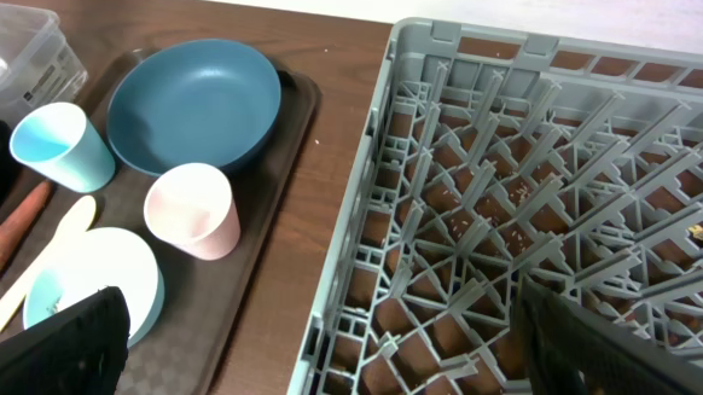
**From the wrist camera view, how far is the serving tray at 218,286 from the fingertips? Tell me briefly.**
Estimated at 31.6 centimeters.

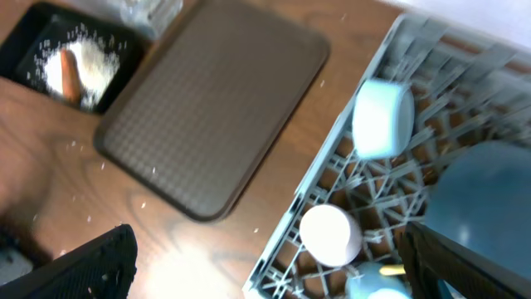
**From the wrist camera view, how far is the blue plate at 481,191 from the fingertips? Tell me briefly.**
Estimated at 30.6 centimeters.

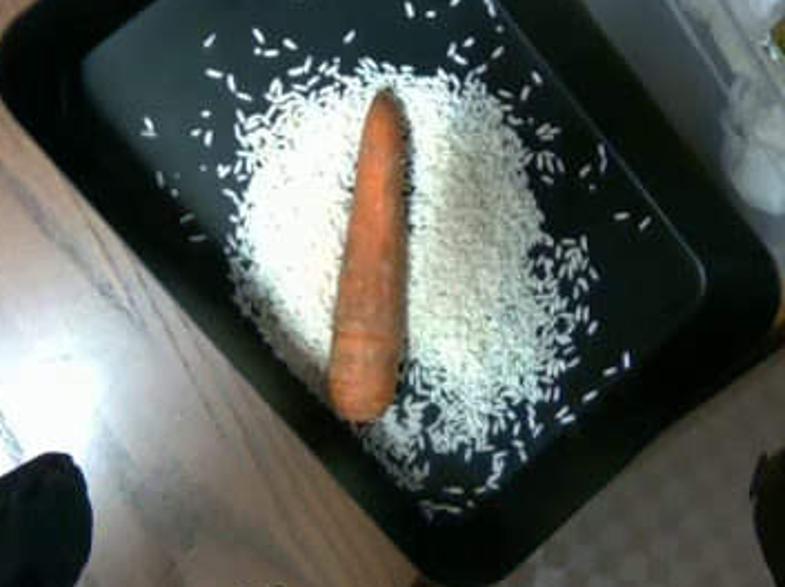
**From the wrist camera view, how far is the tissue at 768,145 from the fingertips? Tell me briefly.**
Estimated at 22.6 centimeters.

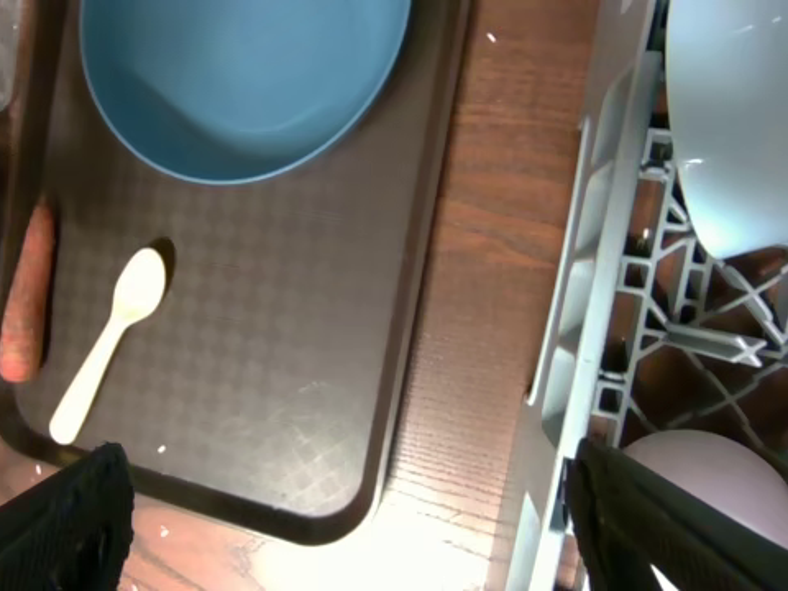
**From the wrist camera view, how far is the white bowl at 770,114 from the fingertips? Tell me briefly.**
Estimated at 18.5 centimeters.

